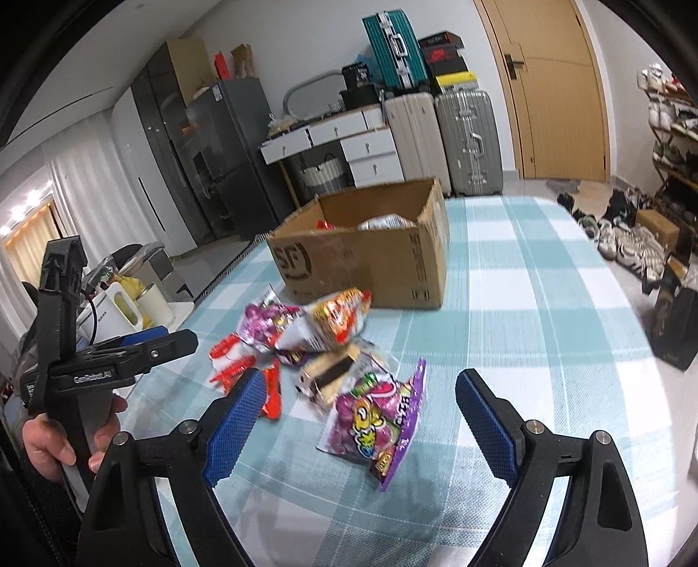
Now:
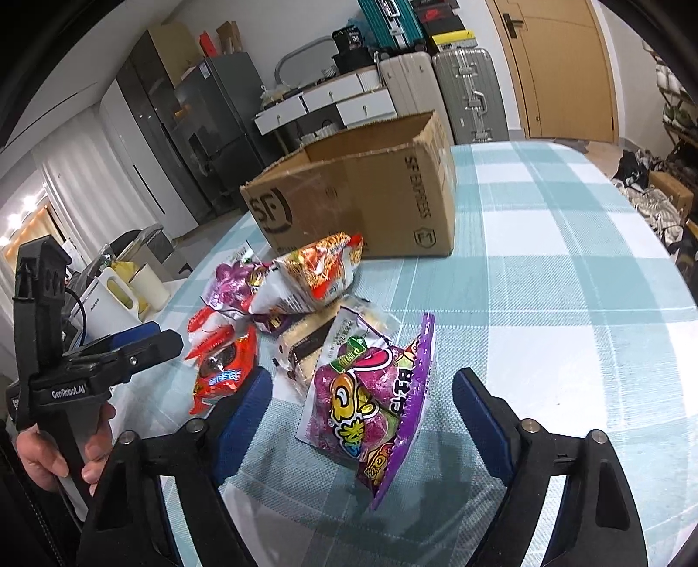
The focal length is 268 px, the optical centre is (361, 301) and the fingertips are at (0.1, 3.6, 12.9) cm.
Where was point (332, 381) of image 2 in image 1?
[354, 403]
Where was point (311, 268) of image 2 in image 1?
[334, 319]
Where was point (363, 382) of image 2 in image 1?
[377, 404]
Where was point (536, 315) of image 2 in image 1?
[504, 358]
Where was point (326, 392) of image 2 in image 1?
[349, 411]
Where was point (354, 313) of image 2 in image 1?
[368, 356]
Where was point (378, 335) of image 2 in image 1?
[385, 372]
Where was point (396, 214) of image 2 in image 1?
[399, 275]
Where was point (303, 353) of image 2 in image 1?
[323, 383]
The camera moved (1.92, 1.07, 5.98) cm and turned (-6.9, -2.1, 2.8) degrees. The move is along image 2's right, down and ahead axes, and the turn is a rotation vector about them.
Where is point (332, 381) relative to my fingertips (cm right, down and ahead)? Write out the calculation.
Match in image 1: (354, 403)
Lens distortion: small
With the camera's turn undone = (354, 403) rotated by (6.9, 2.1, -2.8) degrees = (368, 367)
Disparity in x = 368 - 332 = 36 px
Pixels from centre = 368 - 361 = 7 px
Depth = (focal length * move right - pixels from centre * move ahead) / disparity = (268 * 1.92 - 7 * 5.98) / 36 = (514.56 - 41.86) / 36 = 472.7 / 36 = 13.1 cm
Right of the camera ~ -1.5 cm
Down from the camera ~ 4.1 cm
Offset = (right, down, depth) - fingertips = (-1.5, 4.1, 13.1) - (0.1, 3.6, 12.9) = (-1.6, 0.5, 0.2) cm
Between the fingers? yes
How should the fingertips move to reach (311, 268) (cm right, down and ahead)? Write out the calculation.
Match in image 1: (334, 319)
Lens distortion: small
With the camera's turn undone = (334, 319) rotated by (6.9, 2.1, -2.8) degrees = (344, 288)
Disparity in x = 344 - 311 = 33 px
Pixels from centre = 344 - 361 = -17 px
Depth = (focal length * move right - pixels from centre * move ahead) / disparity = (268 * 1.92 - (-17) * 5.98) / 33 = (514.56 - (-101.66)) / 33 = 616.22 / 33 = 18.7 cm
Right of the camera = (x - centre x) * depth / focal length = (311 - 361) * 18.7 / 268 = -3.5 cm
Down from the camera = (y - centre y) * depth / focal length = (268 - 301) * 18.7 / 268 = -2.3 cm
Offset = (right, down, depth) - fingertips = (-3.5, -2.3, 18.7) - (0.1, 3.6, 12.9) = (-3.6, -5.9, 5.8) cm
Between the fingers? no
